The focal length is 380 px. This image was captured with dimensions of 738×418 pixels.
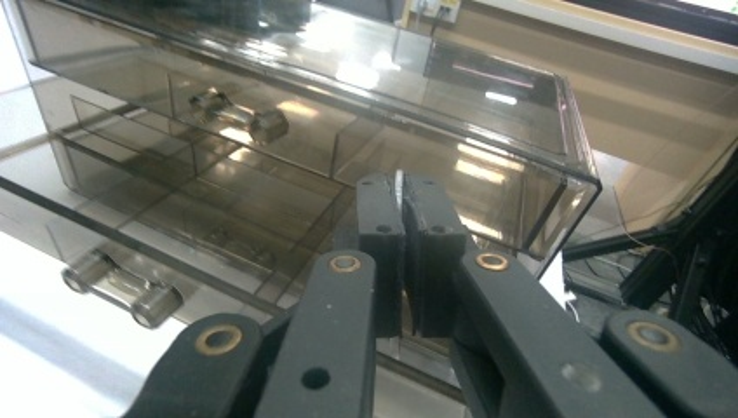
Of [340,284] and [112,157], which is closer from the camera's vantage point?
[340,284]

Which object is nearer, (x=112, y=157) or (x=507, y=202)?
(x=507, y=202)

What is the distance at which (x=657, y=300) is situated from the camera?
1204mm

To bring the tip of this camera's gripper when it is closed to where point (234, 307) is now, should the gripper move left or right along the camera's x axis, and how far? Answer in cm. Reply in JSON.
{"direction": "left", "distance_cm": 4.7}

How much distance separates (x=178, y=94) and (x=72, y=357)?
107 millimetres

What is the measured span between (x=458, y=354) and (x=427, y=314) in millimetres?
10

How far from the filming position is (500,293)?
0.209 feet

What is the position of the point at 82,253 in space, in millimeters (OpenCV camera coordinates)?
(-91, 14, 119)

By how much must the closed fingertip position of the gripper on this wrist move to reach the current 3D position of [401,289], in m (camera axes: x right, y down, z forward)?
(-0.002, 0.011, -0.029)

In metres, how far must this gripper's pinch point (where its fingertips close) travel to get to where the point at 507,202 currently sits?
0.037

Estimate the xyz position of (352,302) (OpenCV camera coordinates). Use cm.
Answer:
(-0.3, 1.5, 6.3)

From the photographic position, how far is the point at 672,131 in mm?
1220

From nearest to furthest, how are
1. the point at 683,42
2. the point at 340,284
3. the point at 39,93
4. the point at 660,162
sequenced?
the point at 340,284, the point at 39,93, the point at 683,42, the point at 660,162

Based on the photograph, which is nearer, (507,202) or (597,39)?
(507,202)

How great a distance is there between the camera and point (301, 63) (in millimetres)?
134

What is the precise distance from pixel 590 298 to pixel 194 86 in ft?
4.597

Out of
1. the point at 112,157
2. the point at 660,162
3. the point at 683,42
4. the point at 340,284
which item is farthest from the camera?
the point at 660,162

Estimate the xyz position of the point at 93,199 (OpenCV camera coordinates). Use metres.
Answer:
(-0.149, -0.005, 0.204)

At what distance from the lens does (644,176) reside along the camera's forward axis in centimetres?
134.3

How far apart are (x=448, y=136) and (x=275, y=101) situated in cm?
5.9

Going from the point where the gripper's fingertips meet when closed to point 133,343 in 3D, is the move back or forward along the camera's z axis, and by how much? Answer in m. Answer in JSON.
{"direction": "forward", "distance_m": 0.038}

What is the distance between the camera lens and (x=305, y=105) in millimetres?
126

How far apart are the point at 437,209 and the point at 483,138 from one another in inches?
1.51

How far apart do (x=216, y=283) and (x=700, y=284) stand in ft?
4.611

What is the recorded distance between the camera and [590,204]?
10.7cm

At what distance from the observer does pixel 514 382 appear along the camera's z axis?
0.177 ft

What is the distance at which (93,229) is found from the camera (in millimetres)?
114
